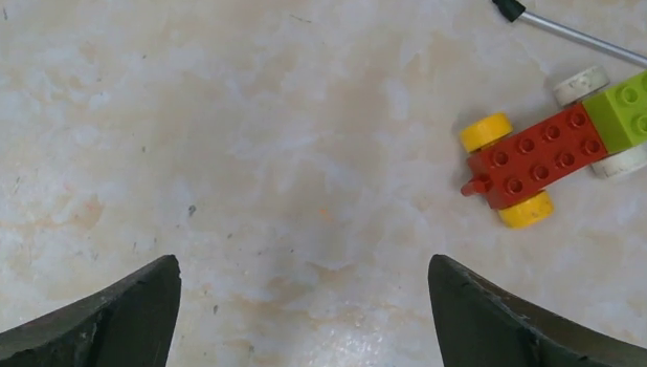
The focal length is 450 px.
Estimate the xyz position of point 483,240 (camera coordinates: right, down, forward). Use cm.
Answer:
(9.2, 3.3, 26.1)

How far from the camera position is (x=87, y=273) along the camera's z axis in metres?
0.243

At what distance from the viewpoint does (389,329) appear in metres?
0.250

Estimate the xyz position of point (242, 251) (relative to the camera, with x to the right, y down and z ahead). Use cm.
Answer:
(-4.5, 3.8, 25.1)

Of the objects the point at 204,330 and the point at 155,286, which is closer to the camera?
the point at 155,286

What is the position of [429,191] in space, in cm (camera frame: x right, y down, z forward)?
(6.1, 0.5, 26.3)

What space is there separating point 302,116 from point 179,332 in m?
0.139

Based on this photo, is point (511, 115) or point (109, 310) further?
point (511, 115)

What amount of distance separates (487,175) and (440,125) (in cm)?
4.2

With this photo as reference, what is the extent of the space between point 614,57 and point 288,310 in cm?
25.1

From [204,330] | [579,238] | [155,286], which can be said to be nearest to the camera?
[155,286]

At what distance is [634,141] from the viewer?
22.8cm

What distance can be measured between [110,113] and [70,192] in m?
0.049

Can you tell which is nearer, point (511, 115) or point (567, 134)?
point (567, 134)

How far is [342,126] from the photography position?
0.868 ft

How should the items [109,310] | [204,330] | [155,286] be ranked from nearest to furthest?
[109,310] < [155,286] < [204,330]

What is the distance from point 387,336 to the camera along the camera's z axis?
250 mm

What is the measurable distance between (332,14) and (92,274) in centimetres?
20.2

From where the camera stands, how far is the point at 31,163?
25.0cm

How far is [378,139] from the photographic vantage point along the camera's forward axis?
10.43 inches

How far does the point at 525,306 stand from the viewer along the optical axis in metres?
0.103

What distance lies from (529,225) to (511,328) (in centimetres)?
19.3

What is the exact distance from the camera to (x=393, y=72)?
27.1 cm
